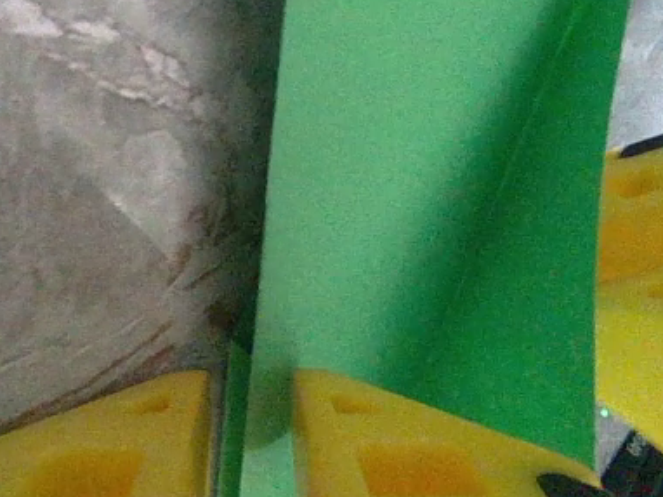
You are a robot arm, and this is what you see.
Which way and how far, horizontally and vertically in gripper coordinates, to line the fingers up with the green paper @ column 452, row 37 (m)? You'd move 0.029m right and 0.044m up.
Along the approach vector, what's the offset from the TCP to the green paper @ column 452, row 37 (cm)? About 2.8cm, forward only.
